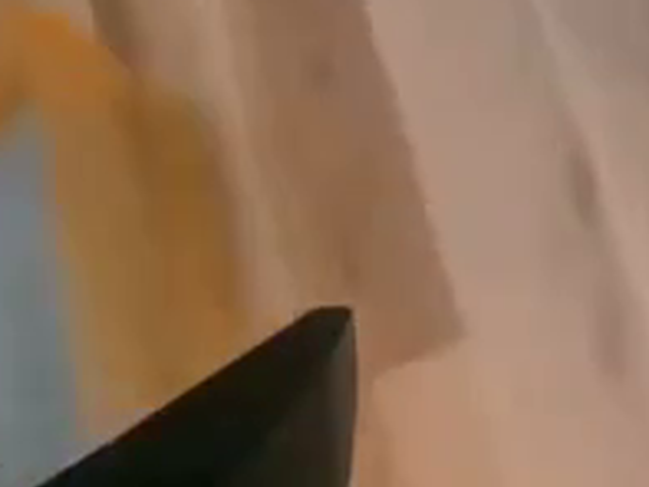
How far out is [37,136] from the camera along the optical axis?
29.4cm

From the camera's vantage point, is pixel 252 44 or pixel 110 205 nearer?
pixel 110 205

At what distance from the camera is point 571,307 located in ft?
0.823

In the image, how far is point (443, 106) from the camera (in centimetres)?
27.5

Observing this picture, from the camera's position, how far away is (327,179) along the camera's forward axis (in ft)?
0.956

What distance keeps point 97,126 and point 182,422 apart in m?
0.198

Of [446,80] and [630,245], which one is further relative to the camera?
[446,80]

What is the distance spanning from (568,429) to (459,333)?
0.118 ft

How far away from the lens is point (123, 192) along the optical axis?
10.56 inches

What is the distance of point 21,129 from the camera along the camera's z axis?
0.299m

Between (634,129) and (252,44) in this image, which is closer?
(634,129)

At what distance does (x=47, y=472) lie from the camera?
0.916ft

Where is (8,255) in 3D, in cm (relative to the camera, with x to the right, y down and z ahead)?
(-8.1, 0.2, 29.6)

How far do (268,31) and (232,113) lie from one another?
26 millimetres

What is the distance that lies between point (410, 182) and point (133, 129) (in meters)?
0.072

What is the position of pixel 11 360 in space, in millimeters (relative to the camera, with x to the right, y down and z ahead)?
(-78, 29, 291)

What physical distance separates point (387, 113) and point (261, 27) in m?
0.051

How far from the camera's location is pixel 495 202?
0.265 m

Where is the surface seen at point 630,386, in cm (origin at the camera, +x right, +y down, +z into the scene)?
(7.1, 3.3, 24.1)

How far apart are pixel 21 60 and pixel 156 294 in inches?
2.85

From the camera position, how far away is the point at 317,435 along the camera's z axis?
0.303 ft

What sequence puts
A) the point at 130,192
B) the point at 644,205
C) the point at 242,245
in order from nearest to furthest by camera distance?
the point at 644,205 < the point at 130,192 < the point at 242,245

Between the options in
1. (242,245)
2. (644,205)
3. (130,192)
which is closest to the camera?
(644,205)
